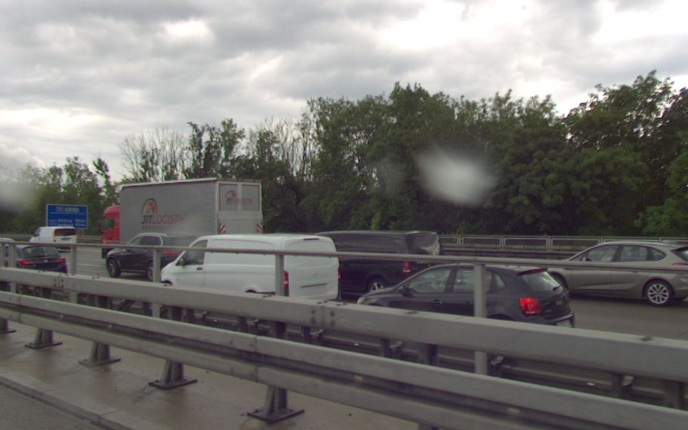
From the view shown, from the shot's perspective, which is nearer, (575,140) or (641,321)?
(641,321)

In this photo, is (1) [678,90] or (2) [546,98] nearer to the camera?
(1) [678,90]

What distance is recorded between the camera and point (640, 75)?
3733cm

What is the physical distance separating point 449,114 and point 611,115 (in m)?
13.1

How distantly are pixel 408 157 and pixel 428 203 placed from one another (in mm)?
3327

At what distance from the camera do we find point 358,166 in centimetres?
7278

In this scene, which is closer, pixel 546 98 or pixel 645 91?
pixel 645 91

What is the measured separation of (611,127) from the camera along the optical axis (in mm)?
37224

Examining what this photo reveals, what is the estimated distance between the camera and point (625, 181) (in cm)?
3172

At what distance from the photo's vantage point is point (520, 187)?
32.9 metres

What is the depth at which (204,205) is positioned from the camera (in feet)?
90.4

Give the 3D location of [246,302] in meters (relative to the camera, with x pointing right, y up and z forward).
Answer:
(-2.08, -1.83, 13.55)

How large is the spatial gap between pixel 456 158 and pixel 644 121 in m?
11.3

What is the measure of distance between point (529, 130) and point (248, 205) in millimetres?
17237

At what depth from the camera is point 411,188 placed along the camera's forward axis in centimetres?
4177

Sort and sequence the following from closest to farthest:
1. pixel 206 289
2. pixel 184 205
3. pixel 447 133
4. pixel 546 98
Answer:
pixel 206 289, pixel 184 205, pixel 447 133, pixel 546 98

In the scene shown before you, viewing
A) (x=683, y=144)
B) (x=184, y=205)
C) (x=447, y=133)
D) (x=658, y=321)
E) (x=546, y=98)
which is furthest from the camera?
(x=546, y=98)

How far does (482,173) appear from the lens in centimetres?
3714

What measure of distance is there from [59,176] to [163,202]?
45029 mm

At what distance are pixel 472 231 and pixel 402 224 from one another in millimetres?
7449

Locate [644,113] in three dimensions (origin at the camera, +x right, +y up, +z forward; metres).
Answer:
(18.72, 6.18, 39.01)

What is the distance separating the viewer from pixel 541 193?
3969 centimetres

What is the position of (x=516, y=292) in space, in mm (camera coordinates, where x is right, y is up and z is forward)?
(2584, -1136, 9419)
